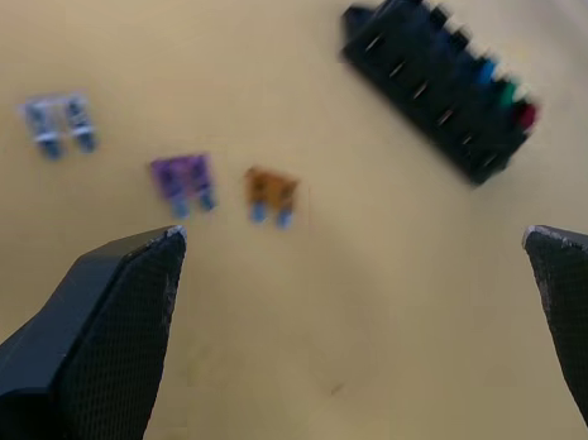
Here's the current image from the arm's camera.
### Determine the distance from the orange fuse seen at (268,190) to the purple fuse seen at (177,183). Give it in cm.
Close to 3.4 centimeters.

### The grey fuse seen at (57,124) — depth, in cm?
The camera is 15.1 centimeters from the grey fuse seen at (57,124).

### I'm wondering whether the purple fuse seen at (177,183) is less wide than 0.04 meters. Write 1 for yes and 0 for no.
1

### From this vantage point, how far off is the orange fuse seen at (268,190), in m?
0.180 meters or so.

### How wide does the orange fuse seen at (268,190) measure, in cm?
1.8 centimeters or so.

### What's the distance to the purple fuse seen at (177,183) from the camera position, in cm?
Roughly 16.0 centimeters.

